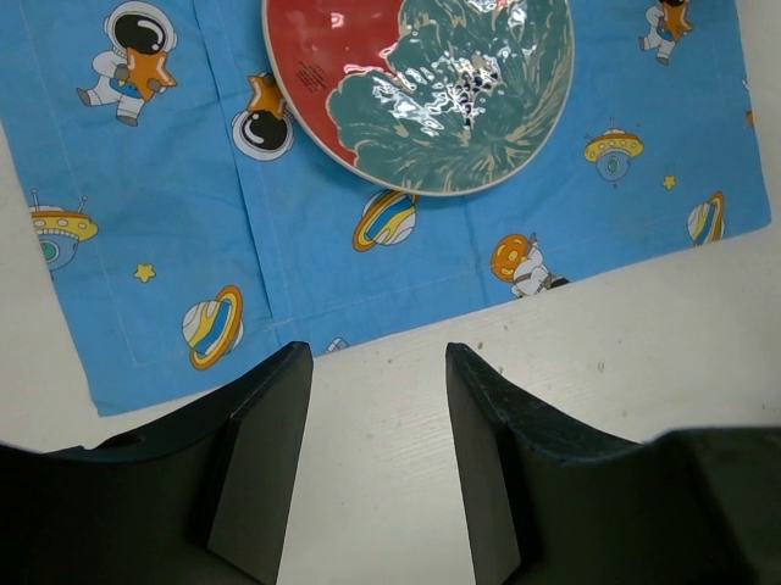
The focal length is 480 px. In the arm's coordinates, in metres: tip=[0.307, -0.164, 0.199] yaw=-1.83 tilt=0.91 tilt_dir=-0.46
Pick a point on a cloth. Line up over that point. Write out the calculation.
Cloth: pixel (208, 240)
Going straight down, the gripper lands at: (322, 322)
Gap right in the picture ≈ -0.074 m
Gap up in the picture ≈ 0.055 m
Picture right, in the arm's axes = (cos(yaw), sin(yaw)) = (cos(-1.83), sin(-1.83)) = (-0.256, -0.967)
Picture up, in the arm's axes = (-sin(yaw), cos(yaw)) = (0.967, -0.256)
Move = gap right × picture right + gap up × picture up = -0.074 × (-0.256, -0.967) + 0.055 × (0.967, -0.256) = (0.072, 0.057) m
Goal = tip + move = (0.307, -0.164) + (0.072, 0.057) = (0.379, -0.107) m
Distance to move = √(0.072² + 0.057²) = 0.092 m
Already lined up (within 0.02 m)? 0.092 ≥ 0.02, so no
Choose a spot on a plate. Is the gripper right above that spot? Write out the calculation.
Plate: pixel (432, 96)
Going straight down, the gripper lands at: (322, 322)
Gap right in the picture ≈ 0.077 m
Gap up in the picture ≈ 0.157 m
Picture right, in the arm's axes = (cos(yaw), sin(yaw)) = (cos(-1.83), sin(-1.83)) = (-0.256, -0.967)
Picture up, in the arm's axes = (-sin(yaw), cos(yaw)) = (0.967, -0.256)
Move = gap right × picture right + gap up × picture up = 0.077 × (-0.256, -0.967) + 0.157 × (0.967, -0.256) = (0.132, -0.115) m
Goal = tip + move = (0.307, -0.164) + (0.132, -0.115) = (0.439, -0.279) m
Distance to move = √(0.132² + (-0.115)²) = 0.175 m
Lined up (within 0.02 m)? 0.175 ≥ 0.02, so no
